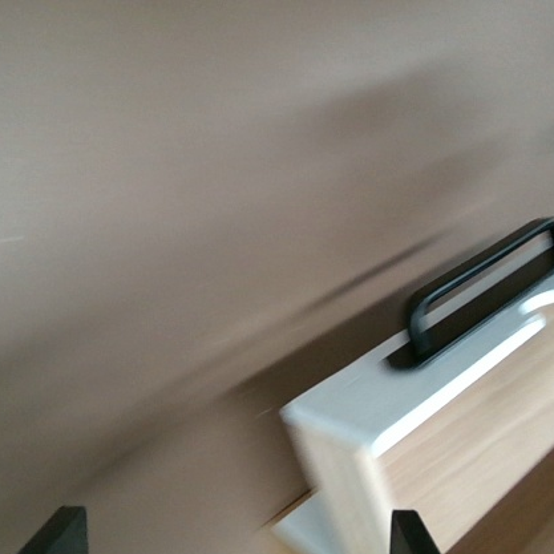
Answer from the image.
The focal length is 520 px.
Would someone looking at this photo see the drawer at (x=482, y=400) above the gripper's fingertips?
Yes
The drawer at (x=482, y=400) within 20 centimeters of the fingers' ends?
No
